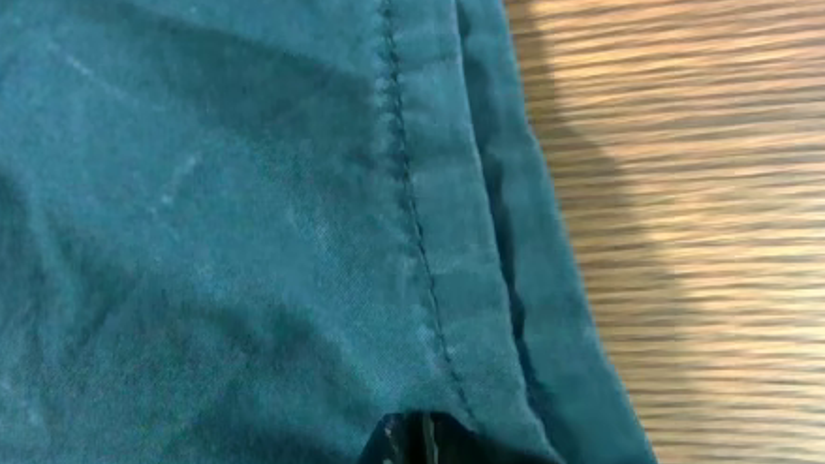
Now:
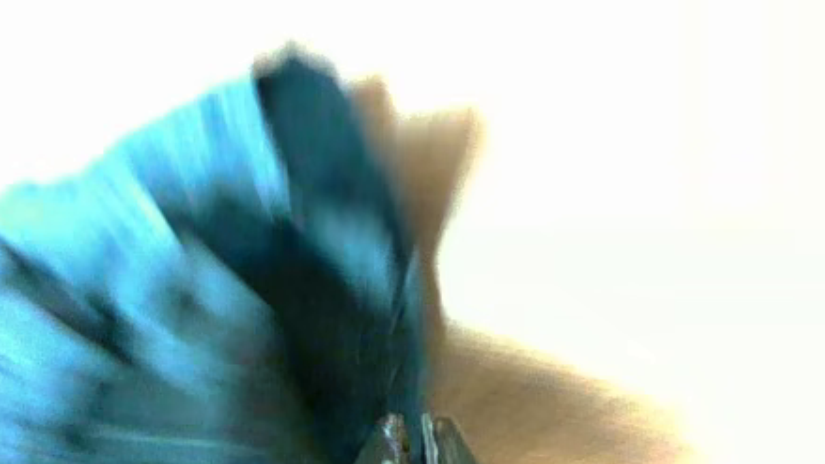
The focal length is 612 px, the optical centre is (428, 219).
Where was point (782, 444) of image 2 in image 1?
[613, 143]
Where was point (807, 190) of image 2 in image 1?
out of view
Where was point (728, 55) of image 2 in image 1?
out of view
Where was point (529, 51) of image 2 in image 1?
out of view
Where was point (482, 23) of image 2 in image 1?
out of view
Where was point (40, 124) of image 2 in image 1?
out of view
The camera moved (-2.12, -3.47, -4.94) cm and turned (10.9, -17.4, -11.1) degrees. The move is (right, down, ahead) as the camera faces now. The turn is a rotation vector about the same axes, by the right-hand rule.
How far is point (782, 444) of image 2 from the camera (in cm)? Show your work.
Same point in image 1: (613, 143)
Lens distortion: small
Corrected for the turn = (613, 143) rotated by (-10.9, 17.4, 11.1) degrees = (845, 320)
Shift in y = 320 − 444 = -124 px
Pixels from centre = 320 − 219 = 101 px
Depth = (focal length × move down − pixels from centre × move ahead) ÷ shift = (612 × (-3.47) − 101 × (-4.94)) ÷ (-124) = (-2123.64 − (-498.94)) ÷ (-124) = -1624.7 ÷ (-124) = 13.1 cm
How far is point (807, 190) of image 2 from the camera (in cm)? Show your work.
Same point in image 1: out of view, so can't triangulate
Estimated depth ≈ 13.6 cm
